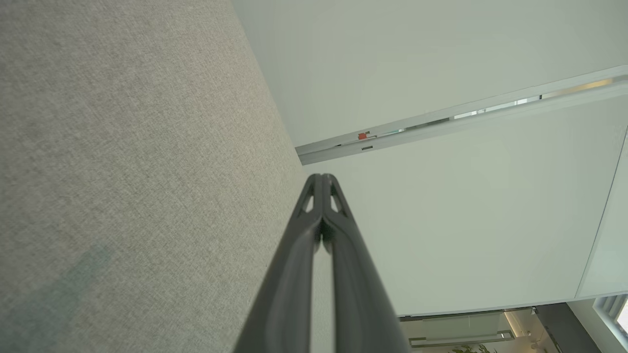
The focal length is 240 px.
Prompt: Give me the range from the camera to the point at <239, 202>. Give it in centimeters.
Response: 24.6 centimeters

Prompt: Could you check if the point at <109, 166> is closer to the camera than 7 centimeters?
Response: Nope

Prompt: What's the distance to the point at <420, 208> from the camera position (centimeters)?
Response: 85.6 centimeters

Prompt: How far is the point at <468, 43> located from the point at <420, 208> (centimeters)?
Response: 52.8 centimeters

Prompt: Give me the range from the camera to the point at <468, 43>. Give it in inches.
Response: 23.2 inches

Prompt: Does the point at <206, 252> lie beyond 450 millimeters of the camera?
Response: Nope

